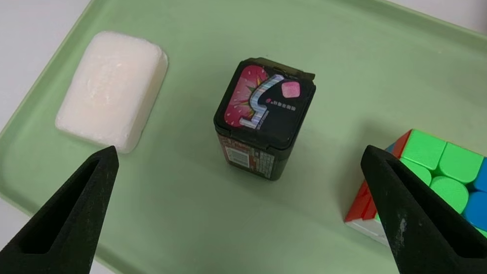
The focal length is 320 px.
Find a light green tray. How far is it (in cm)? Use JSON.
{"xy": [198, 247], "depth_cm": 22.7}
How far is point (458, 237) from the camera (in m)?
0.08
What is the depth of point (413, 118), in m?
0.23
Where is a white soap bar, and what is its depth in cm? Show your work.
Pixel: (112, 91)
Edge pixels: (91, 141), (135, 37)
Size in the image = √((135 − 91)² + (141 − 37)²) = 113 px
Physical size ≈ 8.5 cm
Depth = focal length × physical size ÷ size in the image = 320 × 8.5 ÷ 113 = 24.1 cm
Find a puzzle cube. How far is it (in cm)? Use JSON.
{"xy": [445, 187], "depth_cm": 16.1}
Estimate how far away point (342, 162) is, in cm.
22.8
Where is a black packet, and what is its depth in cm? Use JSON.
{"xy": [263, 114], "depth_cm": 15.8}
